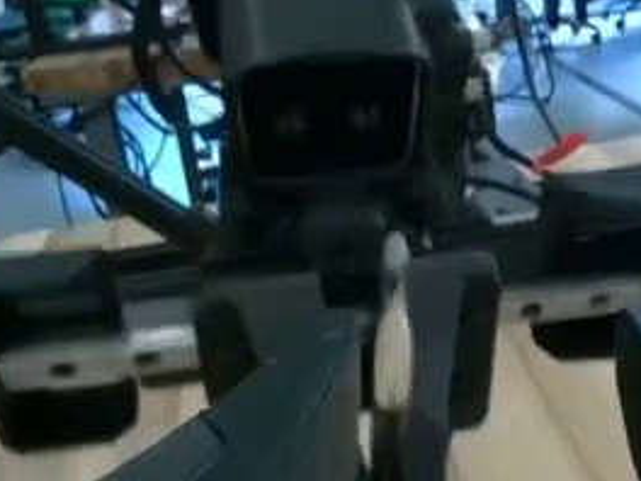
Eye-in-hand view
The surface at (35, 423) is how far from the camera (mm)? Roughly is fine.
225
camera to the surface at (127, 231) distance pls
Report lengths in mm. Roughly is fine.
651
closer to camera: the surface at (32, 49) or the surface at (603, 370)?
surface at (603, 370)
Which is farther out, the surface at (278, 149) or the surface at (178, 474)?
surface at (278, 149)
